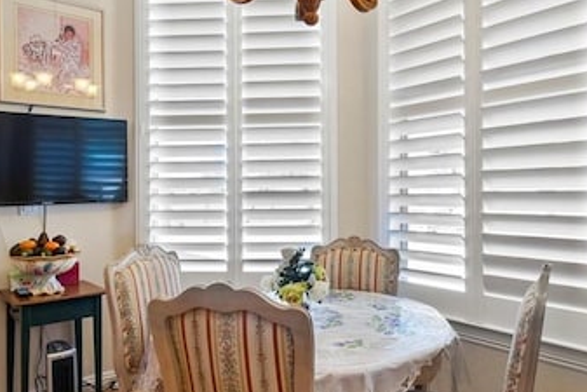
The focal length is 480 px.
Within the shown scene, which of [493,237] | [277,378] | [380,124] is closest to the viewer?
[277,378]

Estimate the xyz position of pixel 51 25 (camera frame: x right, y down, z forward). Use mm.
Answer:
(-1453, -1035, 3021)

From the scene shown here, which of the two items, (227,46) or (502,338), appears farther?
(227,46)

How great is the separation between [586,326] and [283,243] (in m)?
1.75

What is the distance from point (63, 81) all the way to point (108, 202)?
796 millimetres

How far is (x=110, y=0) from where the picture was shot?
3.26 meters

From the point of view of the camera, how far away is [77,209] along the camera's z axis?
3.14 m

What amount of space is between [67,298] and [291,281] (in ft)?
4.63

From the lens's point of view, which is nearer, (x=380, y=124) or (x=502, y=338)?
(x=502, y=338)

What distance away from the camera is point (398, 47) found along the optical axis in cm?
281

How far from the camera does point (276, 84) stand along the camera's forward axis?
3.13 metres

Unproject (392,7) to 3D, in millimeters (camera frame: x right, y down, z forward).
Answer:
(600, -1124, 2837)

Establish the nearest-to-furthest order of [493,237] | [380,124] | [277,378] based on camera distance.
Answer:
[277,378] → [493,237] → [380,124]

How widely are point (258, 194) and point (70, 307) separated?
1.24 meters

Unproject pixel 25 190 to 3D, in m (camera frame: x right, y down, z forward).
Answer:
(-1.51, -0.03, 2.85)

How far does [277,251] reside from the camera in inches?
123

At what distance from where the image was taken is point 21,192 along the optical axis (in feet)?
9.31

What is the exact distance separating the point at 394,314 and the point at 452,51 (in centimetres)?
141

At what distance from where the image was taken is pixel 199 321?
4.39 feet

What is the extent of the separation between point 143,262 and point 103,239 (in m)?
1.09

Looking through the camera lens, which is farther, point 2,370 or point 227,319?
point 2,370

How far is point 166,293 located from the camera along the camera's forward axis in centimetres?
241

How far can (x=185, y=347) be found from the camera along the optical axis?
1383 millimetres
